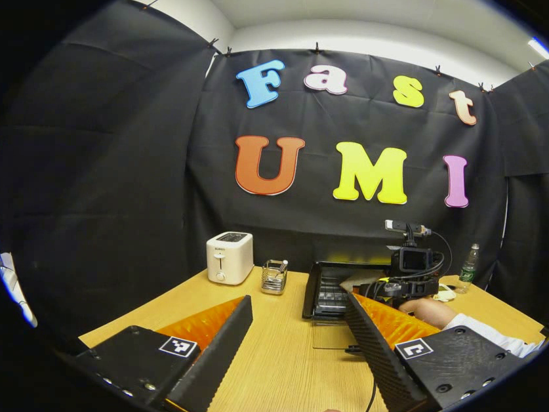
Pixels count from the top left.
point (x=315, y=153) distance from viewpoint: 88 cm
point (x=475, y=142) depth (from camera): 67 cm
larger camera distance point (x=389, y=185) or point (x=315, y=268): Point (x=389, y=185)
